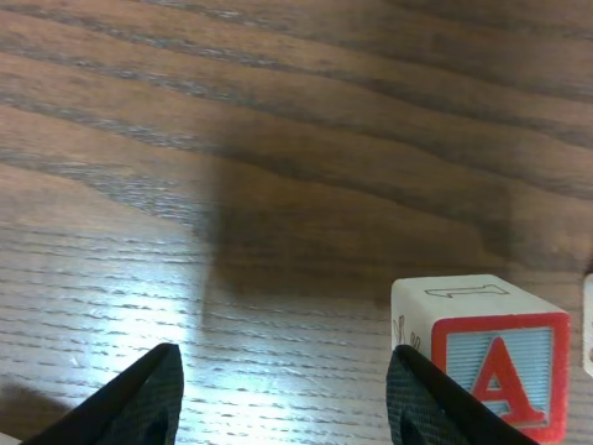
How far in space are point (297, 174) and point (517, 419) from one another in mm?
76

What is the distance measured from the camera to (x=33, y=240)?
0.347 feet

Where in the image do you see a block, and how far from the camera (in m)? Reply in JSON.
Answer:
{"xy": [503, 366], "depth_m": 0.087}

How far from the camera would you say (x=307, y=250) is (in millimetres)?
111

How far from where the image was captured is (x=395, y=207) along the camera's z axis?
0.110 meters

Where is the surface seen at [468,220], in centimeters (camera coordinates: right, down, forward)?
(4.7, -0.1, 11.2)

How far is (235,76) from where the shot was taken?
0.103m

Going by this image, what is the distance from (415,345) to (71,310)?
92mm

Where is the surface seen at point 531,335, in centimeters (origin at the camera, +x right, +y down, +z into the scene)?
(5.0, 2.4, 8.8)

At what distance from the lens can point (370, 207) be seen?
0.361 feet

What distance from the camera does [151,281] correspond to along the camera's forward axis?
0.109 meters

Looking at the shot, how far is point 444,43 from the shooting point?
105mm

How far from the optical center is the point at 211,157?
0.106 meters

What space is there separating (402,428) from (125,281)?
0.078 meters

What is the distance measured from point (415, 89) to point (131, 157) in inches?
3.03
